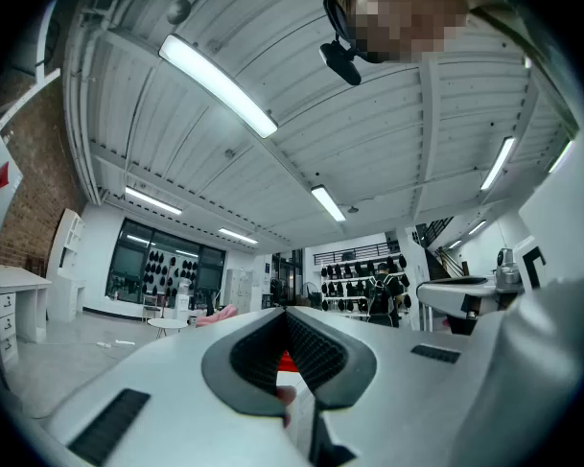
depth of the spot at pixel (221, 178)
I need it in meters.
2.21 m
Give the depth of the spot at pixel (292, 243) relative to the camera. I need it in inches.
196 in
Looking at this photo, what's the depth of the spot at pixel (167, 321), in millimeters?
1274 mm
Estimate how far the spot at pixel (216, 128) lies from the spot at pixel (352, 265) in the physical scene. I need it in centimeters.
368 cm
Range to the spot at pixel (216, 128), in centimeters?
139 cm
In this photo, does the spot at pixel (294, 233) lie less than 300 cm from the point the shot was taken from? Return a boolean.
False
